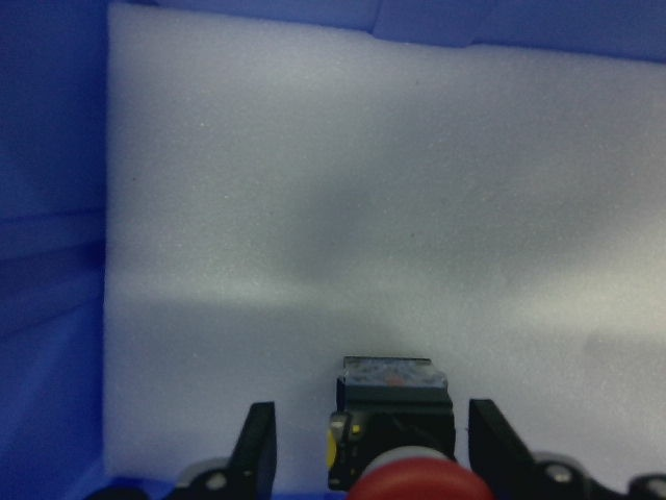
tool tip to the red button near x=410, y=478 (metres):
0.04
